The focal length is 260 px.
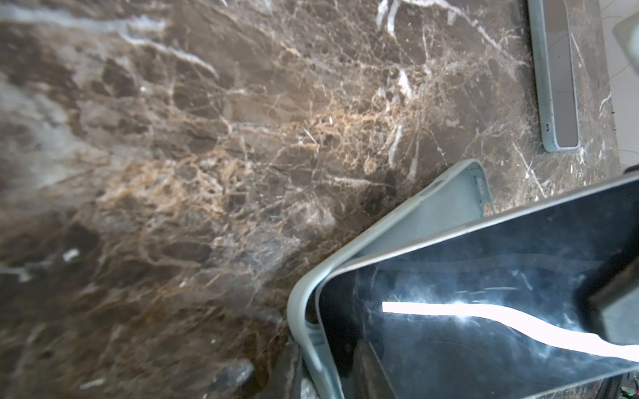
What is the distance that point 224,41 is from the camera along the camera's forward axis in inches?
3.71

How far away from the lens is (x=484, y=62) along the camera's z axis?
195 mm

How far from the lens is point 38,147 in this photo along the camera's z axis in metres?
0.07

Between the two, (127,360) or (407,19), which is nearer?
(127,360)

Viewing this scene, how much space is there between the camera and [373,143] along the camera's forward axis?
128mm

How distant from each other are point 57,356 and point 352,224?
0.10 meters

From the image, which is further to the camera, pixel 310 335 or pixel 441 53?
pixel 441 53

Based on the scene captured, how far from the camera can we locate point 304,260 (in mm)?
103

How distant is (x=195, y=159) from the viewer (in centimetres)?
8.6

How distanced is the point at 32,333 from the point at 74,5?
0.08 meters

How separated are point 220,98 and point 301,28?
0.05m

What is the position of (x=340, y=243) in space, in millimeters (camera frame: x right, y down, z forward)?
(9, 18, 113)

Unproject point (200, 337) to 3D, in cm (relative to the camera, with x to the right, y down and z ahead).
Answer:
(-3.8, 4.1, 8.1)

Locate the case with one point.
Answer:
[439,211]

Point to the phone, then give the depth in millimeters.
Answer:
(479,319), 93 millimeters

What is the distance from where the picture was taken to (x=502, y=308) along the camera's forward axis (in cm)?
9.3

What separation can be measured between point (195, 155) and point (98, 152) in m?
0.02

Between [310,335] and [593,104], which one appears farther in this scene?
[593,104]

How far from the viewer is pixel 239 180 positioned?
92 millimetres
